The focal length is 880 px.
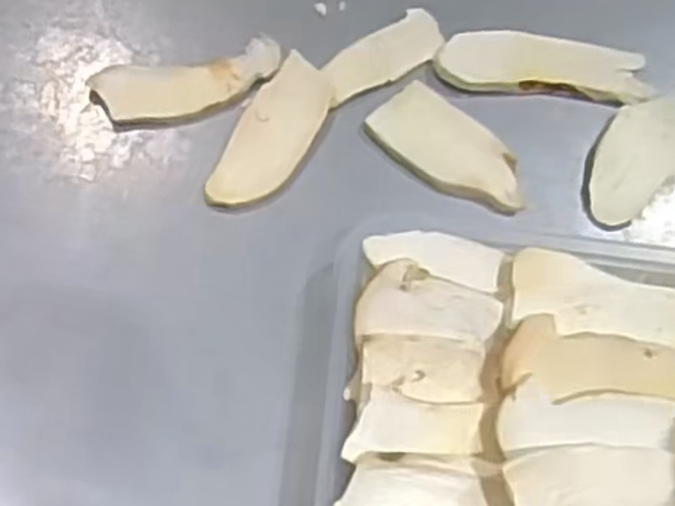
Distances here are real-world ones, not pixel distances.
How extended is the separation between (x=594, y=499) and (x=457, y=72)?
14.9cm

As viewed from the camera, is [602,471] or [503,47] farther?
[503,47]

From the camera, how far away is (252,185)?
28.2cm

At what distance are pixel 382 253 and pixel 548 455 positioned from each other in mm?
70

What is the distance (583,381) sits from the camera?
0.24 m

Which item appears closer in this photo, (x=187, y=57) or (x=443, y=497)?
(x=443, y=497)

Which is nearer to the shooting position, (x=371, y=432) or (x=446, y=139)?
(x=371, y=432)

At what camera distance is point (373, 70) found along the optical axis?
0.994 feet

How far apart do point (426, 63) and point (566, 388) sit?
126mm

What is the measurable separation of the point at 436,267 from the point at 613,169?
0.261 feet

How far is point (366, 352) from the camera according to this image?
0.24m

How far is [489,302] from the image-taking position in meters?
0.25

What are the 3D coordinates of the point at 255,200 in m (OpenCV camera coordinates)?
(-0.026, -0.017, 0.282)

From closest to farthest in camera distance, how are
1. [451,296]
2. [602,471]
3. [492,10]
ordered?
[602,471] → [451,296] → [492,10]

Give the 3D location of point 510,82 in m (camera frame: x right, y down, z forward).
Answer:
(0.059, -0.059, 0.306)

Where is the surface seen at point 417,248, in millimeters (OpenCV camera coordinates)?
(23, -1, 257)

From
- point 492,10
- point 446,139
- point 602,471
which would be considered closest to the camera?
point 602,471

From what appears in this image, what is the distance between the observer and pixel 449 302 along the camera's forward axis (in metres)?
0.25

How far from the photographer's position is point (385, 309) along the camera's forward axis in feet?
0.80

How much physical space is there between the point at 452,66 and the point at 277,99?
0.06 metres

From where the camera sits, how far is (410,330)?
245 millimetres

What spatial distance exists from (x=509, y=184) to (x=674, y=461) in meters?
0.10

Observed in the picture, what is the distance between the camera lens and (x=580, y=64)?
310mm
